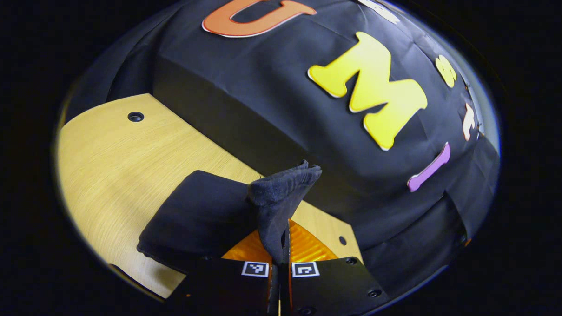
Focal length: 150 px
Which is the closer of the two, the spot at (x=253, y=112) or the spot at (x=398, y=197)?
the spot at (x=253, y=112)

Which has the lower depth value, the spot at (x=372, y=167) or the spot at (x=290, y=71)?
the spot at (x=290, y=71)

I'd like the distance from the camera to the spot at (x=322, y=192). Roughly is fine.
22 inches

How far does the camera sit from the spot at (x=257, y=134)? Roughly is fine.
17 inches

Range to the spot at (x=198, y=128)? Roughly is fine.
18 inches

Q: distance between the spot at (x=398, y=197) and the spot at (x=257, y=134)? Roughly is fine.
28 inches

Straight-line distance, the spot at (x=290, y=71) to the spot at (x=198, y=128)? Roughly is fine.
14 inches

